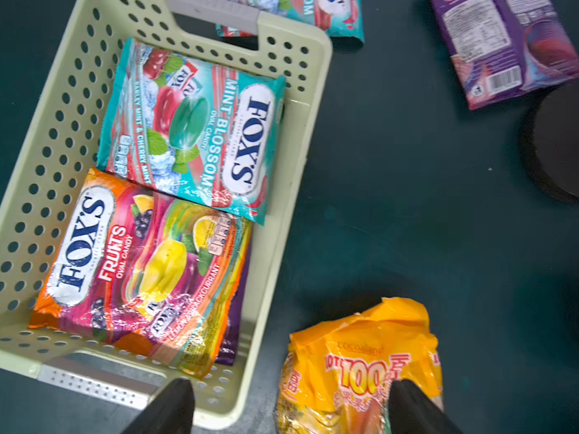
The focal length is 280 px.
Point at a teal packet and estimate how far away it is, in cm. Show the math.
Location: (191, 125)
Edges: (108, 108), (274, 151)
Size in the image = sqrt((274 - 108)^2 + (151 - 108)^2) = 171 px
Actual size ≈ 16.5 cm
Distance = focal length * actual size / size in the image = 280 * 16.5 / 171 = 27.0 cm
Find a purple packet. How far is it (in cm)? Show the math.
Location: (510, 46)
Edges: (451, 55), (559, 22)
Size in the image = sqrt((559 - 451)^2 + (55 - 22)^2) = 113 px
Actual size ≈ 12.7 cm
Distance = focal length * actual size / size in the image = 280 * 12.7 / 113 = 31.5 cm
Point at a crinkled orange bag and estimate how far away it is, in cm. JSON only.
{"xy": [349, 355], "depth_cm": 23.3}
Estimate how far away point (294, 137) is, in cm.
30.5
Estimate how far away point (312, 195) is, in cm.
30.0
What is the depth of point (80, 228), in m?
0.241
